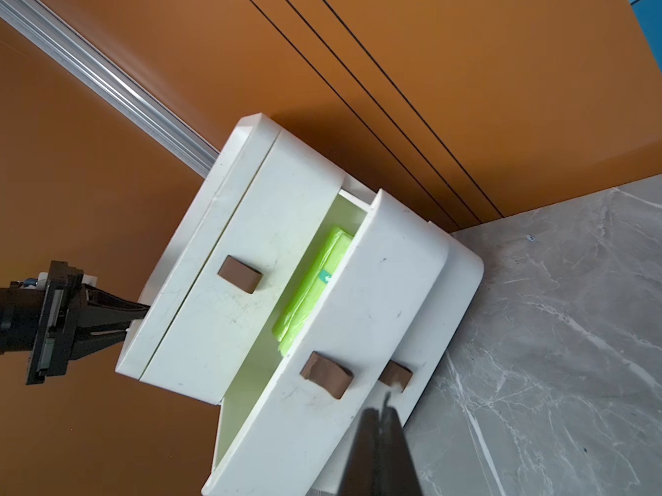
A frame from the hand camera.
camera-to-spot at pixel <280, 162> distance - 0.319 metres.
camera depth of the spot at pixel <239, 311> - 0.365 metres.
3D distance between the spot at pixel <227, 245> and the spot at pixel <137, 484> - 0.443 metres.
z offset the spot at pixel <494, 98> from the spot at pixel <574, 435> - 0.101 metres.
